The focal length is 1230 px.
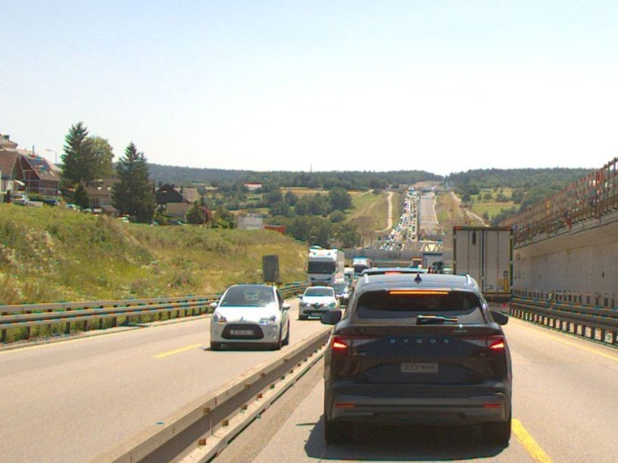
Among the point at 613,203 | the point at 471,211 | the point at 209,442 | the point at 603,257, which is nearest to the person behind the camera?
the point at 209,442

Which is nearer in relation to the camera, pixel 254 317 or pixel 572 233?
pixel 254 317

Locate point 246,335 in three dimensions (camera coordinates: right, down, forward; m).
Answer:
(-1.51, 2.42, 30.35)

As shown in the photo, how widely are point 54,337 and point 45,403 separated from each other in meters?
18.7

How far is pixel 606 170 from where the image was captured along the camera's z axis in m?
50.7

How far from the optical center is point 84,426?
13.5 m

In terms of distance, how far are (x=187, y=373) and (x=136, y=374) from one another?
853 millimetres

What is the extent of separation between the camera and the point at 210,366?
23264 millimetres

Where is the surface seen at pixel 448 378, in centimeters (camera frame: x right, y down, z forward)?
(124, 125, 1088)

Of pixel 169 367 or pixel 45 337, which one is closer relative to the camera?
pixel 169 367

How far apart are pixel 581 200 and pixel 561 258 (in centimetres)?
1760

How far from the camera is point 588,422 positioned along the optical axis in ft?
44.7

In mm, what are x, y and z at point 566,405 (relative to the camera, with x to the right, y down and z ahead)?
(3308, 2129, 15530)

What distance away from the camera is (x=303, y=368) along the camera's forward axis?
20.8 meters

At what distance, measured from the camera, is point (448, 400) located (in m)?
10.8

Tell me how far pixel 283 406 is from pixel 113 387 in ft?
12.2

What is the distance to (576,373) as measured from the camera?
21.0 meters

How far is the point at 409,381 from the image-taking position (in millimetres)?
10920

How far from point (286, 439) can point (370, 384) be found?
1658 millimetres

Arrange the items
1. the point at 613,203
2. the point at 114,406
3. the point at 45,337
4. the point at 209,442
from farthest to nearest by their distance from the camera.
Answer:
1. the point at 613,203
2. the point at 45,337
3. the point at 114,406
4. the point at 209,442

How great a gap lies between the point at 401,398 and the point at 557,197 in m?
57.9

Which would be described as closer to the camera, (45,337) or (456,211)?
(45,337)

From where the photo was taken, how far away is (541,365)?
23.0 metres
